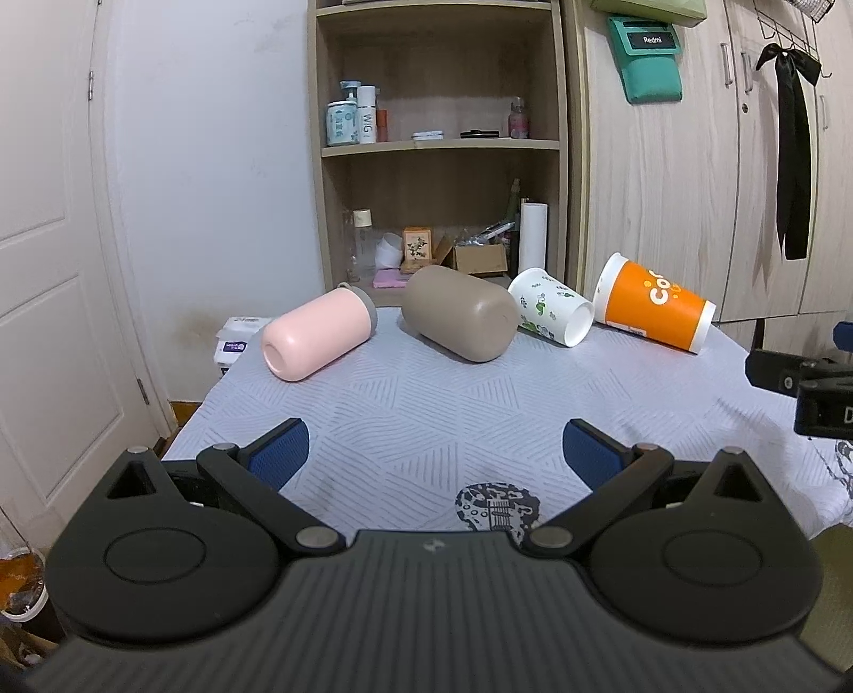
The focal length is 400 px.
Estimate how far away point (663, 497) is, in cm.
8.1
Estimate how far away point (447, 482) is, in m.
0.238
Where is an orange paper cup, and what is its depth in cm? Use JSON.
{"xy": [635, 299], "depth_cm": 39.1}
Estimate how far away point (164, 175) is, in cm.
101.3
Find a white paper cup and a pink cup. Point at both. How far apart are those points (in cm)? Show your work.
White paper cup: pixel (558, 314), depth ≈ 38.6 cm
Pink cup: pixel (303, 340), depth ≈ 34.2 cm
Offset in the image plane ≈ 24.2 cm
Depth offset = 38.6 - 34.2 = 4.4 cm
Total distance = √(offset in the image plane² + depth offset²) = √(24.2² + 4.4²) = 24.6 cm
